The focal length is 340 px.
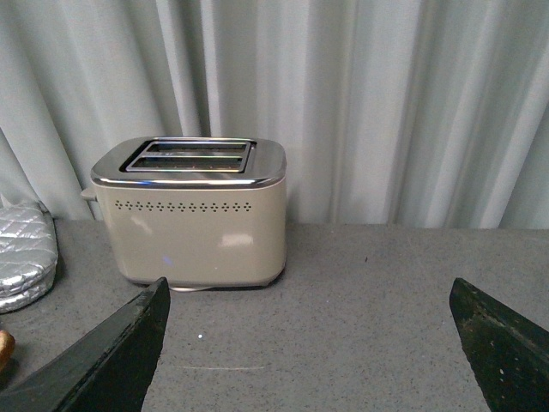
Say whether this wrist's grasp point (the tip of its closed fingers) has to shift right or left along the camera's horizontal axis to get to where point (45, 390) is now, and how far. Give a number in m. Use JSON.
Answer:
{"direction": "left", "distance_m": 0.048}

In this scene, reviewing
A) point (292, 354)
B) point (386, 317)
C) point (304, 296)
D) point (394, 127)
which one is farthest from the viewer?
point (394, 127)

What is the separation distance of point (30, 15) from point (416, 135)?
65.2 centimetres

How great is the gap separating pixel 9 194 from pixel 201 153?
0.450 meters

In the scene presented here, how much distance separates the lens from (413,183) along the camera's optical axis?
2.162 ft

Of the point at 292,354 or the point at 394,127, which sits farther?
the point at 394,127

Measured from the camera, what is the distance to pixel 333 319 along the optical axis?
45.0 cm

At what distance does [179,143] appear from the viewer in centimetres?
50.6

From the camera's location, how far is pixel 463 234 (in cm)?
62.5

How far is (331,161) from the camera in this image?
637mm

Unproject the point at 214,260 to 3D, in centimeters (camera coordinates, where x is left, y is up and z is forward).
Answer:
(8.0, -6.7, 45.9)

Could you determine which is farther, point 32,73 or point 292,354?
point 32,73

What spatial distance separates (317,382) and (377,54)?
468mm

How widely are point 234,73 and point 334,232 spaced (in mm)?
327

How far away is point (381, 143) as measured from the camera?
1.925 ft

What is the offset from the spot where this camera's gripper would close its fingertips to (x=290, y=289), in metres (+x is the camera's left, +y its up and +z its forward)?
(-0.015, -0.093, 0.398)

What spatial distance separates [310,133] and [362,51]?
0.488 ft

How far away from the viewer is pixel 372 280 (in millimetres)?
517

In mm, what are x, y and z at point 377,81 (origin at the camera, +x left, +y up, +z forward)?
(-163, 204, 542)

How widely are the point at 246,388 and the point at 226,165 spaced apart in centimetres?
26.3

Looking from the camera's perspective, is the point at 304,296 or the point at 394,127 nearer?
the point at 304,296

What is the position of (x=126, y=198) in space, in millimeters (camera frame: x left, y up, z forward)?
(181, 14, 415)

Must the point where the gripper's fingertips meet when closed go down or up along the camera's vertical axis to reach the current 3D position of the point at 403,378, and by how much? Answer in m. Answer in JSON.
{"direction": "down", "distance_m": 0.164}

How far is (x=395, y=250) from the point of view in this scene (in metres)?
0.583

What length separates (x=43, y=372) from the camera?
63mm

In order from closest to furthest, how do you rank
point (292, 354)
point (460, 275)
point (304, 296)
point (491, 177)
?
point (292, 354) < point (304, 296) < point (460, 275) < point (491, 177)

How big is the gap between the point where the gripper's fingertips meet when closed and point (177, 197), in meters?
0.336
